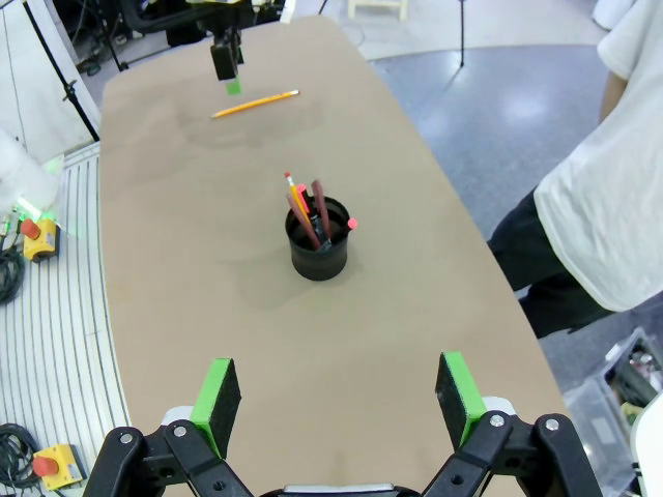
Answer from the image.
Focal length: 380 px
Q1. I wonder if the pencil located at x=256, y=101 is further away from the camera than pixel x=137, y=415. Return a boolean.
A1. True

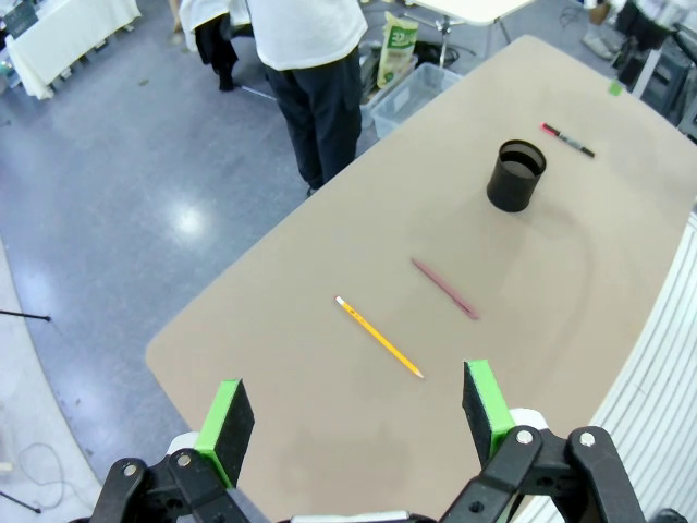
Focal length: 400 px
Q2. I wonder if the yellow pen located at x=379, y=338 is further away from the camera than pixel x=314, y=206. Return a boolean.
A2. False

